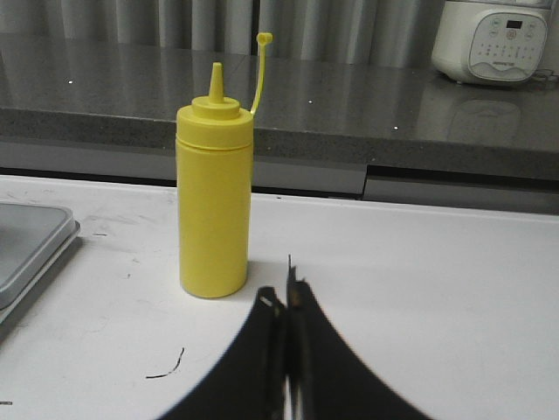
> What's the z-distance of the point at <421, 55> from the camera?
114.9 cm
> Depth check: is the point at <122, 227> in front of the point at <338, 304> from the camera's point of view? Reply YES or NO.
NO
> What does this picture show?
It shows a yellow squeeze bottle standing on a white surface, with a dark countertop and a white appliance behind it.
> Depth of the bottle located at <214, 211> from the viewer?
35.0 cm
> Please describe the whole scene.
A yellow squeeze bottle with a pointed nozzle stands on a white surface that has a few dark marks, and part of a grey tray-like object is at the left edge. Behind it is a dark, shiny countertop with a white appliance at the upper right. The dark gripper reaches in from the bottom of the view.
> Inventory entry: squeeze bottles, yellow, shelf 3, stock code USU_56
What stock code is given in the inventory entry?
USU_56
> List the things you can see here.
A yellow squeeze bottle, a white surface, part of a grey tray, a dark countertop, a white appliance and the dark tips of a gripper.
